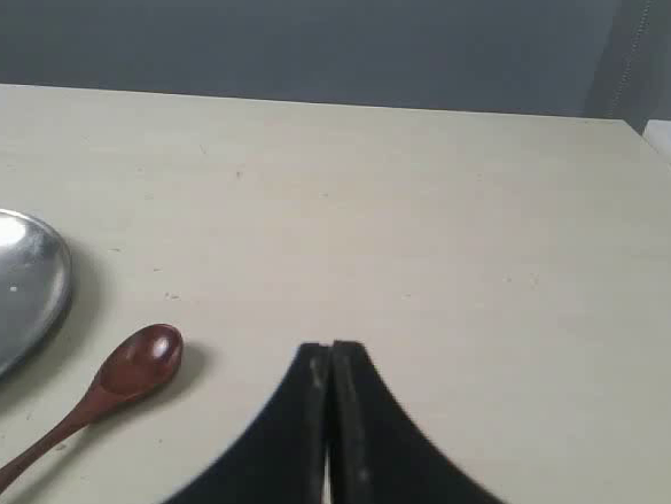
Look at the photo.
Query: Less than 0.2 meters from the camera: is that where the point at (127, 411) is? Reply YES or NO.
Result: NO
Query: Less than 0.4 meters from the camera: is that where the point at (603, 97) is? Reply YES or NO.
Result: NO
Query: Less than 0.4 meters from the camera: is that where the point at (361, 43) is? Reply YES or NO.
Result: NO
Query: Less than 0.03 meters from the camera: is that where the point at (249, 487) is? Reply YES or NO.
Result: NO
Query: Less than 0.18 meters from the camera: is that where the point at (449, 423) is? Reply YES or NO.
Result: NO
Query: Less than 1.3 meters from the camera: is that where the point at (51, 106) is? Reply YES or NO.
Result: YES
